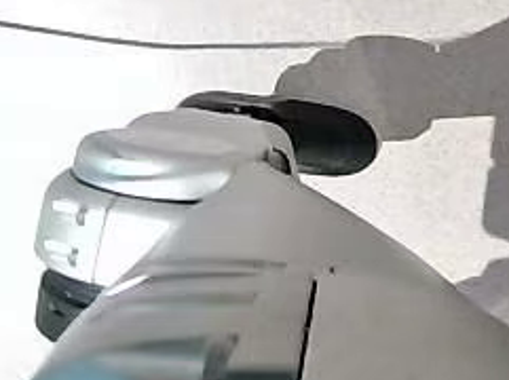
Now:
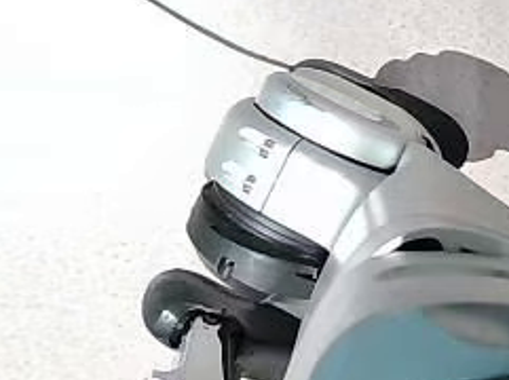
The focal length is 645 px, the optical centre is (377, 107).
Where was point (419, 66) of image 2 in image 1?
[305, 69]
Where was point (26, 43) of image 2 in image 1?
out of view
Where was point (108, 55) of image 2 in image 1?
out of view
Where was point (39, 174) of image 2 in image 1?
out of view
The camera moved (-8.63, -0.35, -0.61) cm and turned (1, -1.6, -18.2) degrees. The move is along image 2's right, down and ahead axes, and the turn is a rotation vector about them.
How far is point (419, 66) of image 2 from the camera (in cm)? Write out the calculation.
Same point in image 1: (305, 69)
Lens distortion: small
With the camera's turn undone = (305, 69) rotated by (-1, 1.6, 18.2) degrees = (337, 63)
Disparity in x = 337 − 419 = -82 px
Pixels from centre = 337 − 377 = -40 px
Depth = (focal length × move right − pixels from centre × move ahead) ÷ disparity = (645 × (-8.63) − (-40) × (-0.61)) ÷ (-82) = (-5566.35 − 24.4) ÷ (-82) = -5590.75 ÷ (-82) = 68.2 cm
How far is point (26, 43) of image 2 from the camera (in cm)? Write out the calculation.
Same point in image 1: out of view, so can't triangulate
Depth by eye ≈ 63.1 cm
